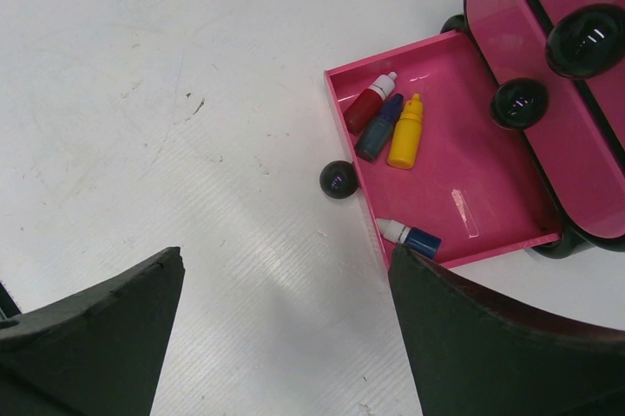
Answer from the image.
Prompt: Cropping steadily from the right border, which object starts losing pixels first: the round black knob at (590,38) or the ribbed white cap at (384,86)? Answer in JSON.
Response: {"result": "the round black knob"}

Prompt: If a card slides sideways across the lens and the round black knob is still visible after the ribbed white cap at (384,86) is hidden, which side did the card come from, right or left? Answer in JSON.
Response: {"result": "left"}

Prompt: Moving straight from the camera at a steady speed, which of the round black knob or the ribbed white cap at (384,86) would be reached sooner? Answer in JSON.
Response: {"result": "the round black knob"}

